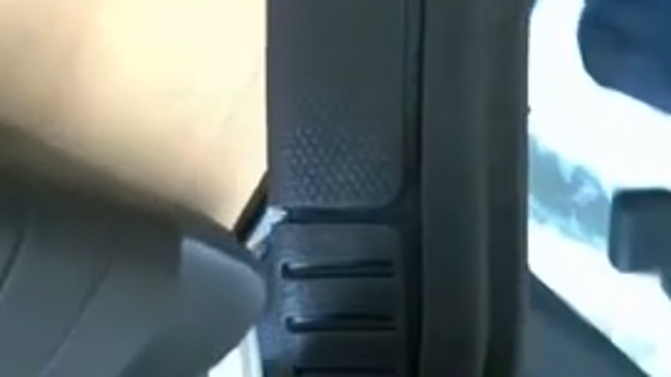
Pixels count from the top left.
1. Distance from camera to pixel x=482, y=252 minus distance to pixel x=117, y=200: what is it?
About -13.3cm
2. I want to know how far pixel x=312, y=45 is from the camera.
About 8.5cm
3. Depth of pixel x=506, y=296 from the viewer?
About 8.7cm
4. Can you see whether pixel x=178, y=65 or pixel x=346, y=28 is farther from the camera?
Pixel x=178, y=65
